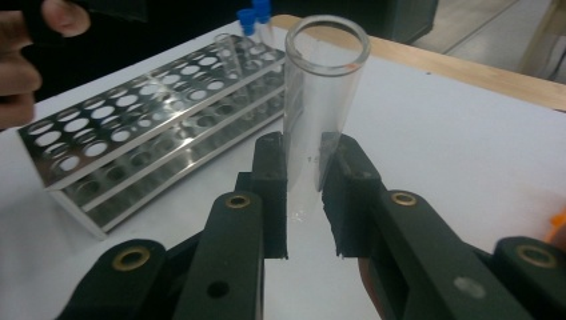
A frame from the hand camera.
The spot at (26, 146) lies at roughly 23.4 centimetres from the camera.
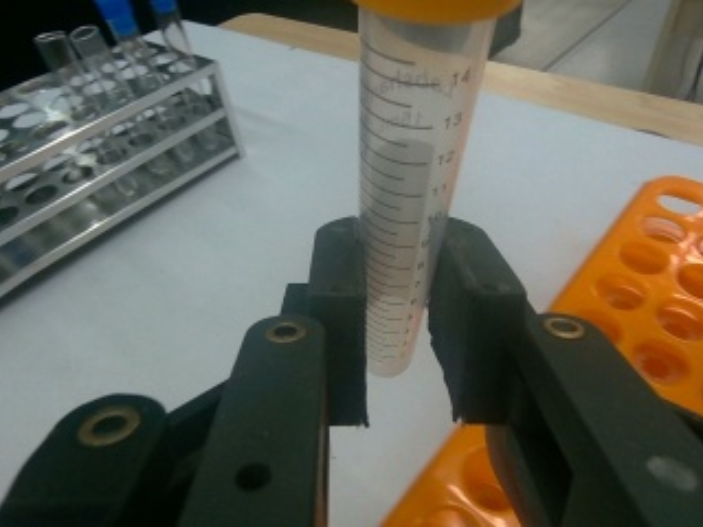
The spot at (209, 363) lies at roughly 23.5 centimetres from the camera.
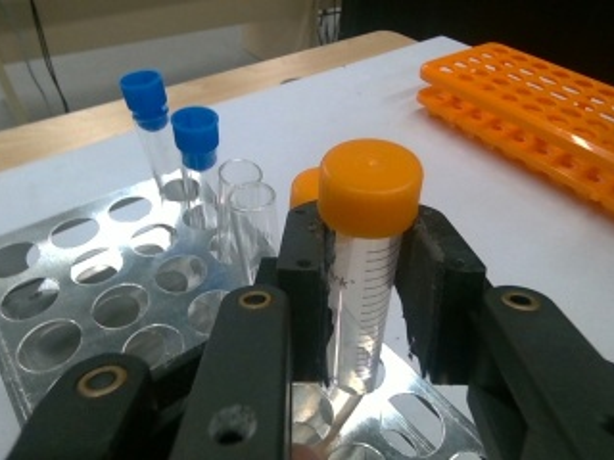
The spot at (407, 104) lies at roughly 42.9 centimetres from the camera.
